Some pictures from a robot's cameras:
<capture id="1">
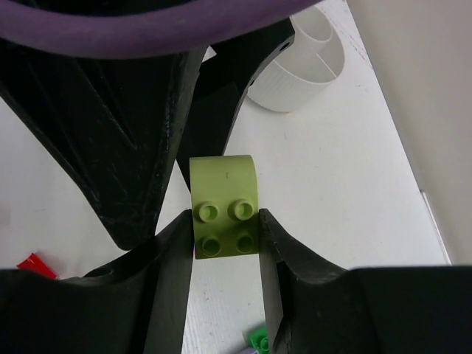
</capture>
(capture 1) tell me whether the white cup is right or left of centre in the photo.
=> right
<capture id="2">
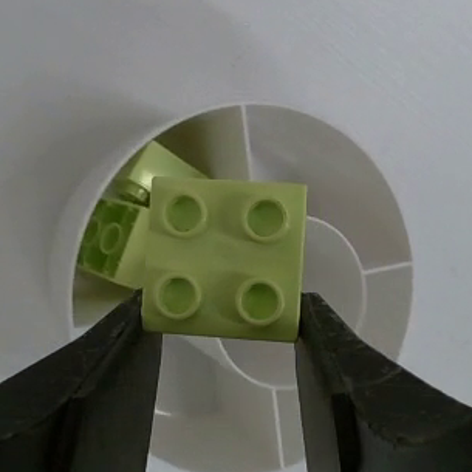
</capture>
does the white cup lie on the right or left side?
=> right
